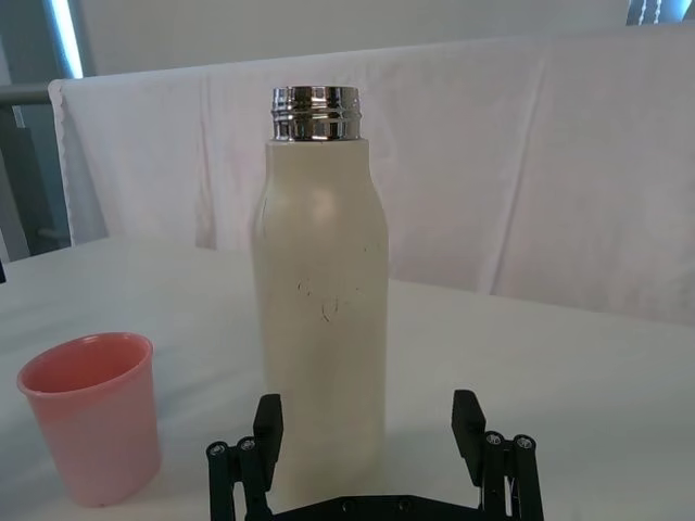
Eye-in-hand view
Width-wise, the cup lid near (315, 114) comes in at 2.0 centimetres.
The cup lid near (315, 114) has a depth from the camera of 16.4 centimetres.
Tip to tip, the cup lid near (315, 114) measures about 3.4 centimetres.
